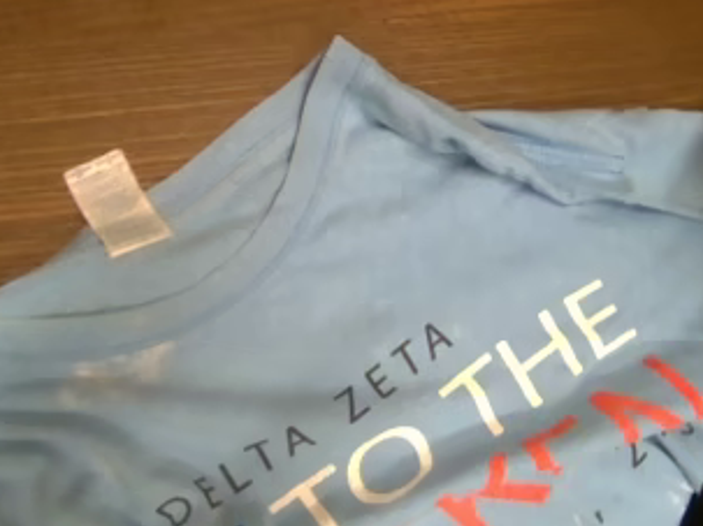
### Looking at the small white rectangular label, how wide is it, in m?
0.025 m

